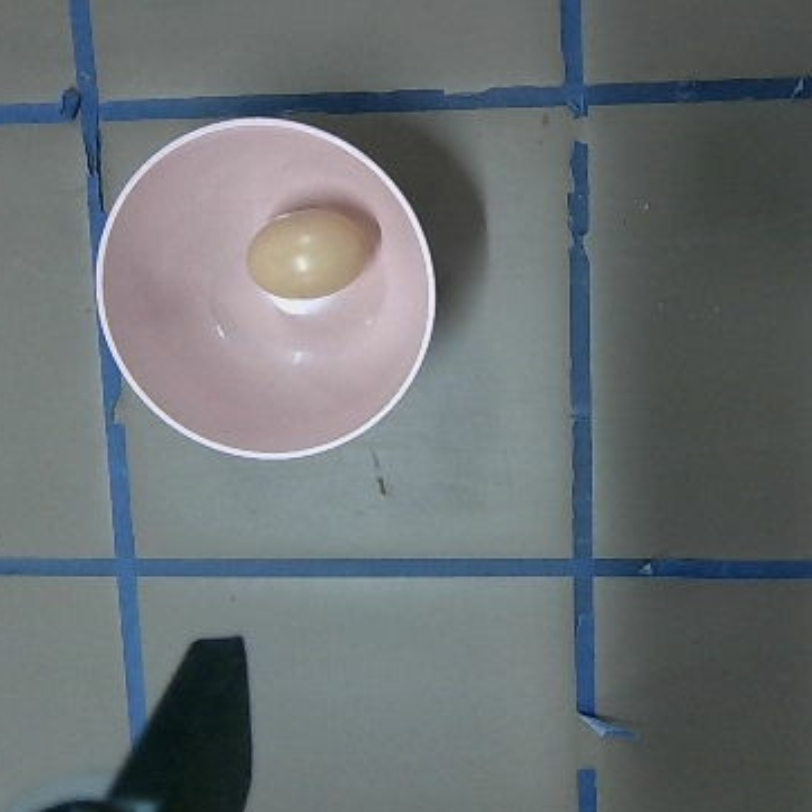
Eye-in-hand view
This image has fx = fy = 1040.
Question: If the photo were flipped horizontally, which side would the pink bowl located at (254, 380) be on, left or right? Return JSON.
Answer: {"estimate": "right"}

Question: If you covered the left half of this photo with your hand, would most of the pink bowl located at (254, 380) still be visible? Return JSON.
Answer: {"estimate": "no"}

